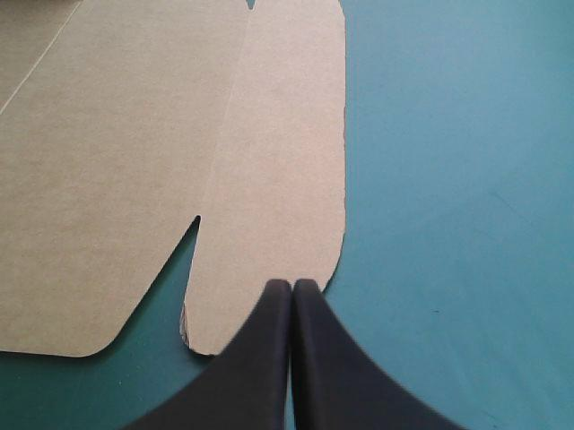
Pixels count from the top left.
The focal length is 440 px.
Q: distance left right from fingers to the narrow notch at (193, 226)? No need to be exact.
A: 64 millimetres left
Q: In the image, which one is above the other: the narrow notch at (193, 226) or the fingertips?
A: The narrow notch at (193, 226)
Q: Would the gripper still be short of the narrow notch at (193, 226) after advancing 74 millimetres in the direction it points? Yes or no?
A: Yes
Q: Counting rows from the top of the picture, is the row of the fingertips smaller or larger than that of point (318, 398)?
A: Smaller
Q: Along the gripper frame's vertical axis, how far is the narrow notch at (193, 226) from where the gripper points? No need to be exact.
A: 52 millimetres down
